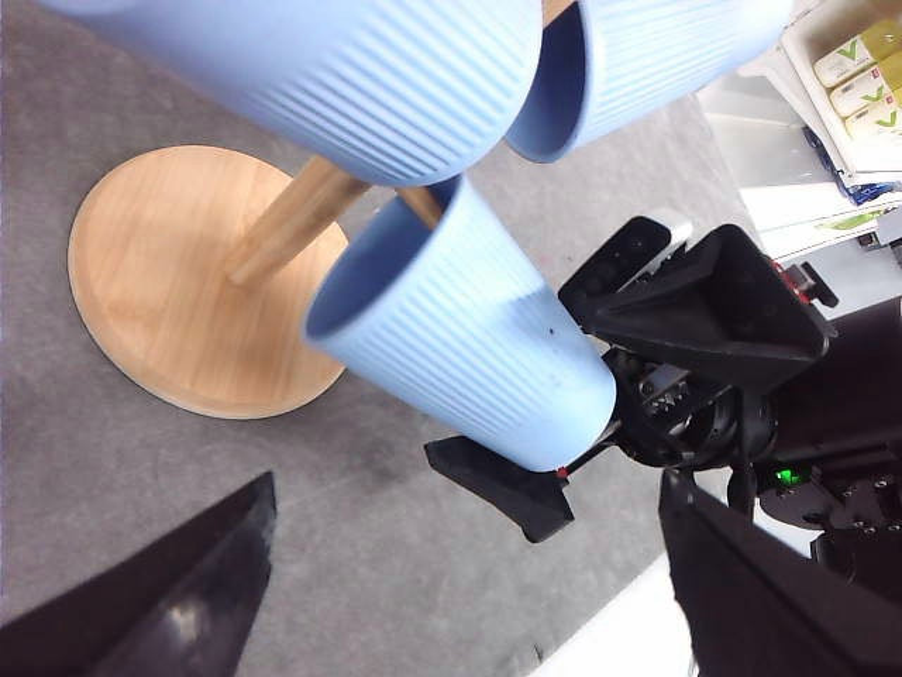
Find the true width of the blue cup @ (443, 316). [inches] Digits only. 2.5
